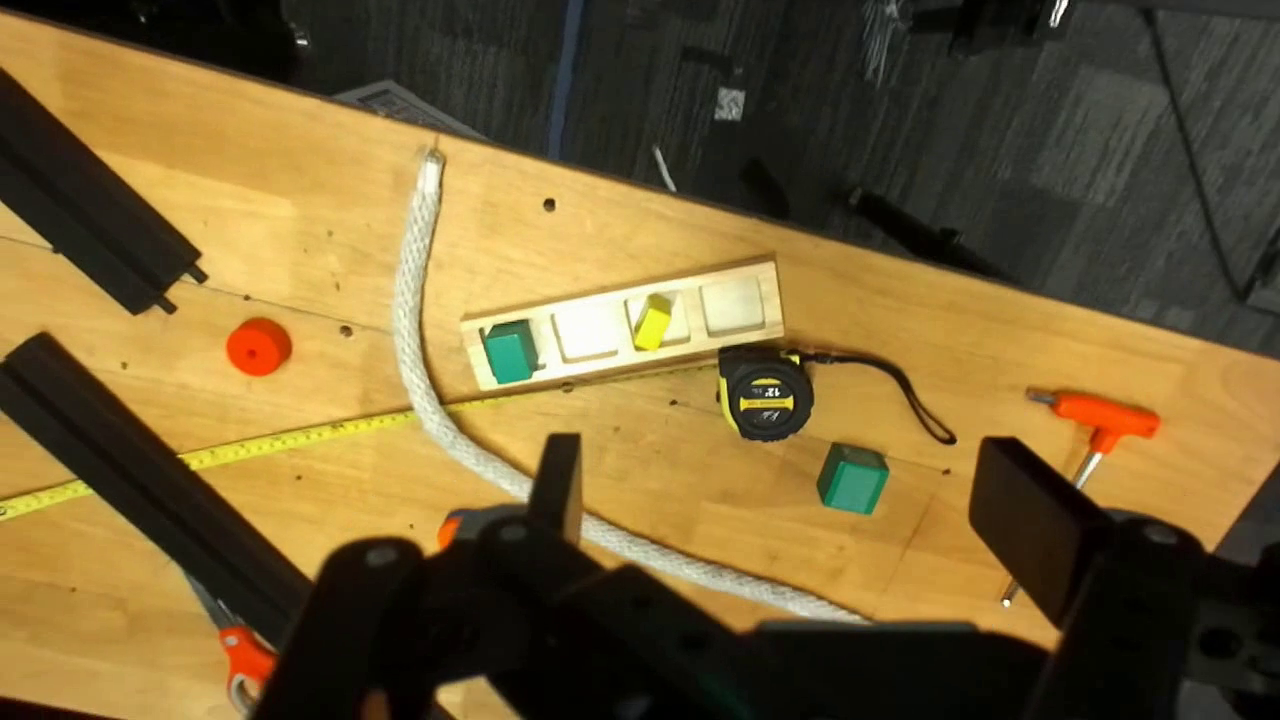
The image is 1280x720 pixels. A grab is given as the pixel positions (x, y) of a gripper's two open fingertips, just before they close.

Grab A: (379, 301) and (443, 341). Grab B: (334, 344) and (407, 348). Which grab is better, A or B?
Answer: A

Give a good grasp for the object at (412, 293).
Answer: [[388, 346], [440, 339]]

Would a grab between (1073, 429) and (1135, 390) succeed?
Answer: Yes

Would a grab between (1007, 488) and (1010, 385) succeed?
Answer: No

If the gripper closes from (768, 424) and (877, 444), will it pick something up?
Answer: No

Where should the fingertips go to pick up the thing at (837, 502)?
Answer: [[798, 458], [903, 483]]

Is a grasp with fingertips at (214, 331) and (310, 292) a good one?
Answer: No

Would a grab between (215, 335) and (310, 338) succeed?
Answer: Yes

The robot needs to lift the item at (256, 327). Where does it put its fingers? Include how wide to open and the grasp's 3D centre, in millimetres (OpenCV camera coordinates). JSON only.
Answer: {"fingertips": [[232, 311], [294, 372]], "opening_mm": 57, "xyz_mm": [-265, -15, 517]}

